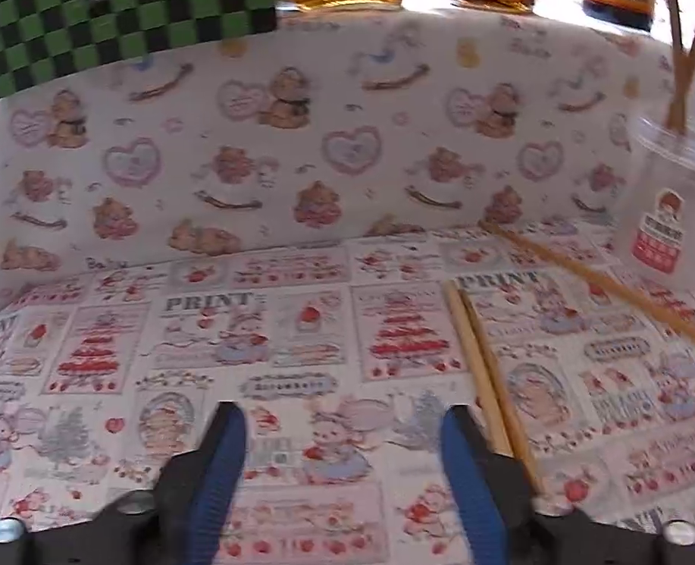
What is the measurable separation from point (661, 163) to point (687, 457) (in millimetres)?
163

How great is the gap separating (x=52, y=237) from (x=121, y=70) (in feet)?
0.42

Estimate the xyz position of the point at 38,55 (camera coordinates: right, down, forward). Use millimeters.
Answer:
(-158, -118, 180)

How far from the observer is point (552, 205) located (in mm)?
320

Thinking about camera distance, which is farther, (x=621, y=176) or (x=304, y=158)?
(x=621, y=176)

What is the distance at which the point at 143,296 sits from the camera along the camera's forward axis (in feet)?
0.90

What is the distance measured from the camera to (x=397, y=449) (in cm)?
18.6

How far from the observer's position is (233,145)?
25.9 centimetres

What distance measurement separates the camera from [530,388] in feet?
0.68

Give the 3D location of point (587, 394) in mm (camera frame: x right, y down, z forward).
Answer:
(117, 54, 200)

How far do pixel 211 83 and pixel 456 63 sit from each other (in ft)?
0.46

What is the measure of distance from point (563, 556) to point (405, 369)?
160 millimetres

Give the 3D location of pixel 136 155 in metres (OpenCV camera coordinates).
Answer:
(-0.124, -0.076, 0.249)

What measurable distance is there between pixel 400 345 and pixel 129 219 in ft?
0.61

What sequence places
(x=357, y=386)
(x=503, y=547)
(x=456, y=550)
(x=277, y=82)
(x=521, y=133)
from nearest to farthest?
(x=503, y=547) < (x=456, y=550) < (x=357, y=386) < (x=277, y=82) < (x=521, y=133)

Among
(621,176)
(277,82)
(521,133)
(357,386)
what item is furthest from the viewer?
(621,176)

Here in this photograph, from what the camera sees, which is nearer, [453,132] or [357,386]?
[357,386]

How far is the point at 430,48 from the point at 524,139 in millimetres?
92

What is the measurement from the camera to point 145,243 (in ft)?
0.94

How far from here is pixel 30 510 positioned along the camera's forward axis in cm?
15.5

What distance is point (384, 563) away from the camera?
0.15 m

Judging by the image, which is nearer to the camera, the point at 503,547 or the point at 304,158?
the point at 503,547

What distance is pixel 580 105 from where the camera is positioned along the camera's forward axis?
0.27m
